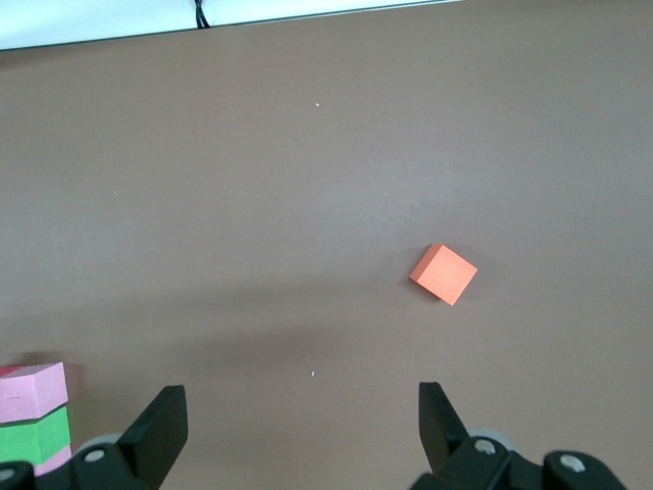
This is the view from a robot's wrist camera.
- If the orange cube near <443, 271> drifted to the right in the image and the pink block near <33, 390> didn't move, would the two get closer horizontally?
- no
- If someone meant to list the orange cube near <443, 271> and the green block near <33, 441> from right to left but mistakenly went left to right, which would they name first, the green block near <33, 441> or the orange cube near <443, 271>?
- the green block
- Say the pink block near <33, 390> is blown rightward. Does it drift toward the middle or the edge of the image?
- the middle
